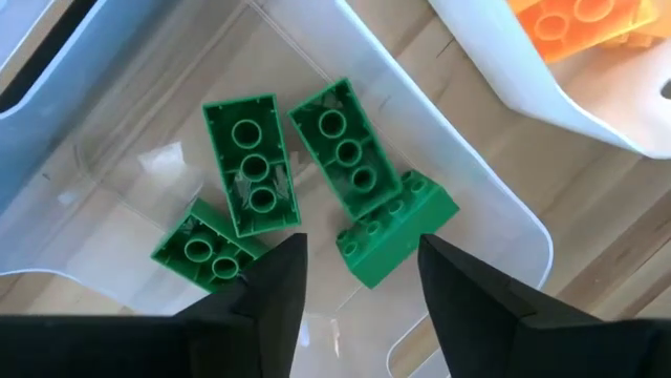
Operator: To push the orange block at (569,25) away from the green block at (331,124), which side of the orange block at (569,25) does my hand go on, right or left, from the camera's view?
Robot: left
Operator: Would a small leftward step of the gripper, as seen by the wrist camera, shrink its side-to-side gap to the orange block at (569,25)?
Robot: no
